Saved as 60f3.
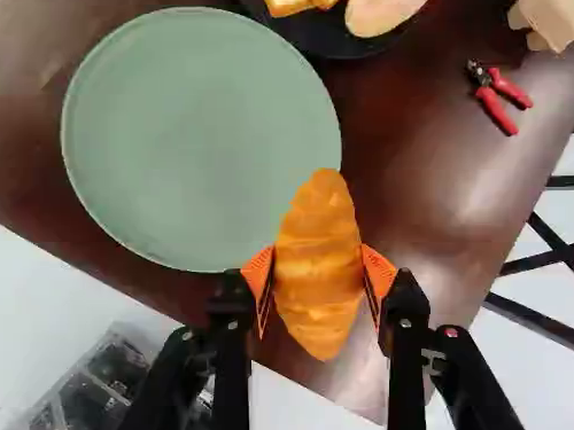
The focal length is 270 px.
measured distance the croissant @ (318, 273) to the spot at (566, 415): 88.5 in
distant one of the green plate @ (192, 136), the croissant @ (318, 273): the green plate
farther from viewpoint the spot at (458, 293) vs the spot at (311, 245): the spot at (458, 293)
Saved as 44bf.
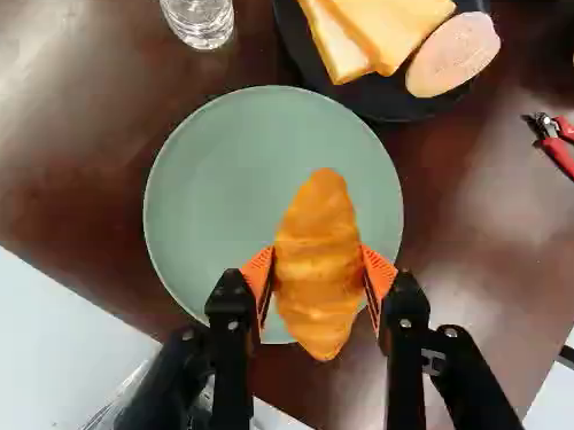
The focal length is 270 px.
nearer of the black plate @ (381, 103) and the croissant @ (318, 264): the croissant
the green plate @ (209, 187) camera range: 10.8 in
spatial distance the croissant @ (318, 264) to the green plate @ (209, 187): 6.1 in
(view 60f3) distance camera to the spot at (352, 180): 12.7 in
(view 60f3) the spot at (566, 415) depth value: 52.5 in
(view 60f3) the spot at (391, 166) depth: 13.0 in
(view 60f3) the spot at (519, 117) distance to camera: 14.3 in
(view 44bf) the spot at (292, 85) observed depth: 11.8 in
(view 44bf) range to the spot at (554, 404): 42.9 in
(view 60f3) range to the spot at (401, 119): 13.1 in
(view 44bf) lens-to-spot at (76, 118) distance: 10.8 in
